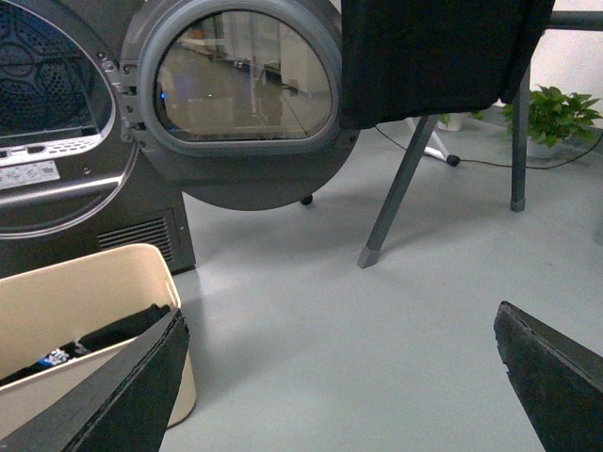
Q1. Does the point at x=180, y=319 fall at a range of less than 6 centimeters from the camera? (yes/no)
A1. No

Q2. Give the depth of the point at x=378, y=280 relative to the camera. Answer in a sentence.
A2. From the viewpoint of this photo, the point at x=378, y=280 is 105.8 centimeters away.

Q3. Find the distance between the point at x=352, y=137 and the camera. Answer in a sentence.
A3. Seen from the camera, the point at x=352, y=137 lies at a depth of 78.9 centimeters.

